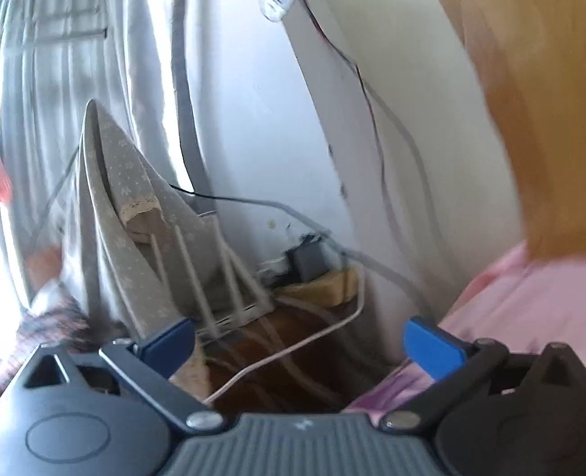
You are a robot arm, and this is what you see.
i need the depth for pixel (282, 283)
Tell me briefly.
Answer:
The distance between the lens and pixel (282, 283) is 47.5 cm.
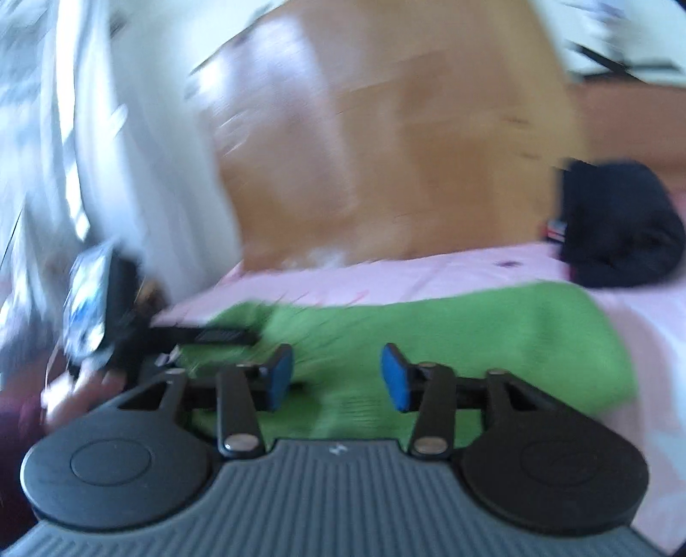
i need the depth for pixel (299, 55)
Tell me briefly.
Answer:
The distance between the lens and pixel (299, 55) is 46.0 cm.
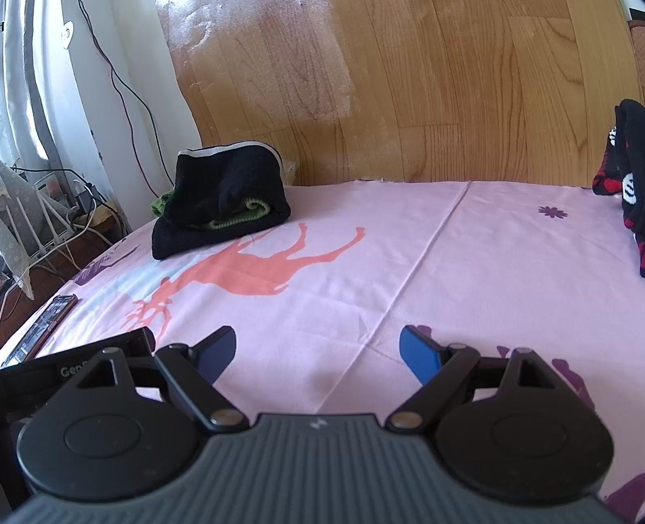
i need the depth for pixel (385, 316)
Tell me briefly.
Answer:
The distance between the lens and pixel (385, 316) is 22.5 cm.
